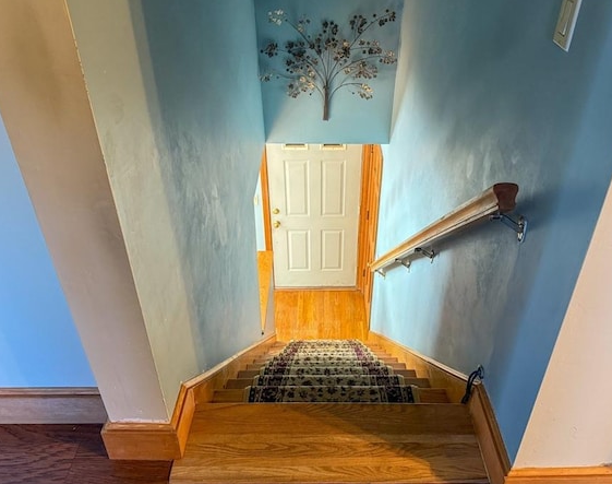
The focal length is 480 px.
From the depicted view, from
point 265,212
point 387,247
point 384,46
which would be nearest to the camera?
point 384,46

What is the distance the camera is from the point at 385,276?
3.71m

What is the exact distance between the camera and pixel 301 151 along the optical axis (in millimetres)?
4649

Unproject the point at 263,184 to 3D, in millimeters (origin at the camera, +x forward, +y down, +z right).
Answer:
(4815, -581, -426)

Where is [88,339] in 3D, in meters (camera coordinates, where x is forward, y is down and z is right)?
(1.20, 0.24, -0.54)

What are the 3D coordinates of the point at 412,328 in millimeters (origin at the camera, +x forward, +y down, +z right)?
(2698, 479, 596)

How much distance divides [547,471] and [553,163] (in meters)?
0.85

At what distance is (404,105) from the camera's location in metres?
3.11

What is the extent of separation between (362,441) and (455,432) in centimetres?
30

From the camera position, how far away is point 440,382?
2085 mm

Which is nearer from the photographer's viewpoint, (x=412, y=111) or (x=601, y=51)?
(x=601, y=51)

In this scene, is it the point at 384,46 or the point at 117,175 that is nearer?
the point at 117,175

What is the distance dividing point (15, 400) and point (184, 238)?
2.47 feet

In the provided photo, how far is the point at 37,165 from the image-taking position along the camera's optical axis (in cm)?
89

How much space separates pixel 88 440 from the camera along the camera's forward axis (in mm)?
1545

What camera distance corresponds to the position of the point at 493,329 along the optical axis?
1.43m

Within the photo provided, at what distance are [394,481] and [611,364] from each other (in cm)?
71

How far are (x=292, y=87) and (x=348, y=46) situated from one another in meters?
0.49

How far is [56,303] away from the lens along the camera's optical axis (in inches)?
52.6

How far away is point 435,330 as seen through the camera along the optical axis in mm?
2184

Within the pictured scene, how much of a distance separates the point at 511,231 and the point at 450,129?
84cm

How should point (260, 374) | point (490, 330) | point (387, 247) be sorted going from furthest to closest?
point (387, 247)
point (260, 374)
point (490, 330)

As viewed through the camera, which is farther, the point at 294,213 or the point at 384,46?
the point at 294,213
